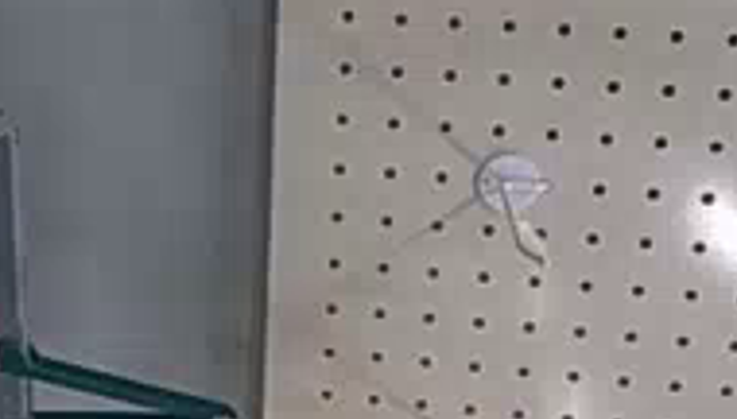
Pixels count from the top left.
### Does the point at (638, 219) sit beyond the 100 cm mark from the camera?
Nope

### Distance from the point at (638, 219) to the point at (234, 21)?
It's about 25.7 cm.

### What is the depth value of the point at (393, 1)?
Estimated at 45.1 cm.

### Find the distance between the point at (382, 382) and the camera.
The point at (382, 382) sits about 52.6 cm away.

